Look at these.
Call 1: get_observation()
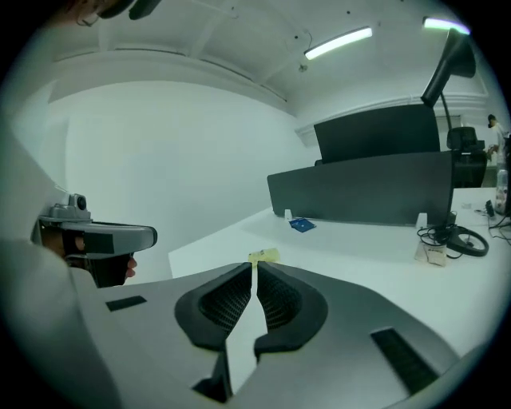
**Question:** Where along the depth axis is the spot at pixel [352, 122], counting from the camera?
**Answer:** 40 centimetres

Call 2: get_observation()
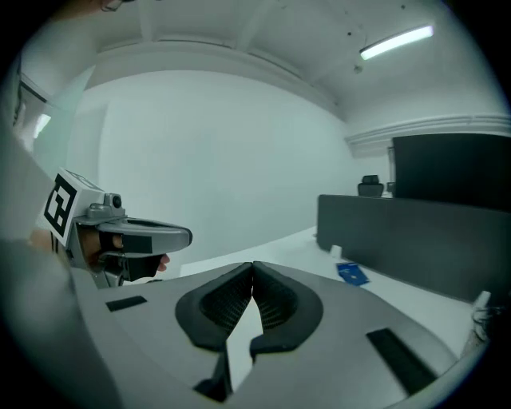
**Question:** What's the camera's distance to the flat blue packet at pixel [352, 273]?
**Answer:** 30 centimetres

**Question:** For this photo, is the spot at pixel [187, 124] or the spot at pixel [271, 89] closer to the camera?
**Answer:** The spot at pixel [187, 124]

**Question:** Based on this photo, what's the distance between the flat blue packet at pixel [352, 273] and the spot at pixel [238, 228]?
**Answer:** 105 centimetres

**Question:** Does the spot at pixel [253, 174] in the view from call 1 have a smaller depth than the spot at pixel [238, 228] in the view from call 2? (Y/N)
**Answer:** N

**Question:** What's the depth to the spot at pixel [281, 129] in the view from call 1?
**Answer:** 235 centimetres

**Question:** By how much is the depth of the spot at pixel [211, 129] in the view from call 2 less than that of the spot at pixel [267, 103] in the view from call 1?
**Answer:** 109 centimetres

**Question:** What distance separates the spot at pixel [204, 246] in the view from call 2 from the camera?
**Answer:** 109 centimetres

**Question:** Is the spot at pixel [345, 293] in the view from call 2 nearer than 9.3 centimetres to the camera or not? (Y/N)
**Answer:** Y

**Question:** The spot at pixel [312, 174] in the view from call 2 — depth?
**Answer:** 169 centimetres

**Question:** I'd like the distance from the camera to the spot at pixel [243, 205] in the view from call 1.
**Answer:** 160 centimetres

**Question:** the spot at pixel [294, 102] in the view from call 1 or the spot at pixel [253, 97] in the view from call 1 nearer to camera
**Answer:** The spot at pixel [253, 97] in the view from call 1

